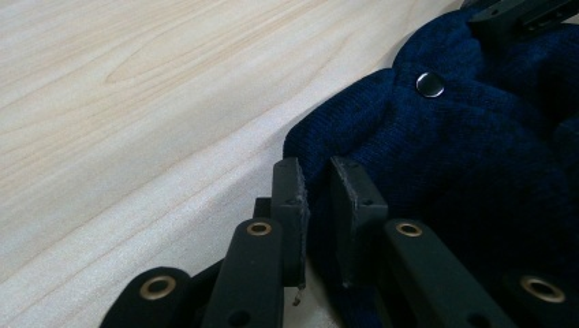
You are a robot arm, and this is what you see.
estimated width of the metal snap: 0.4 inches
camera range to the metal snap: 4.4 inches
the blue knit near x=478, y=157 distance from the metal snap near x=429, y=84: 1.3 inches
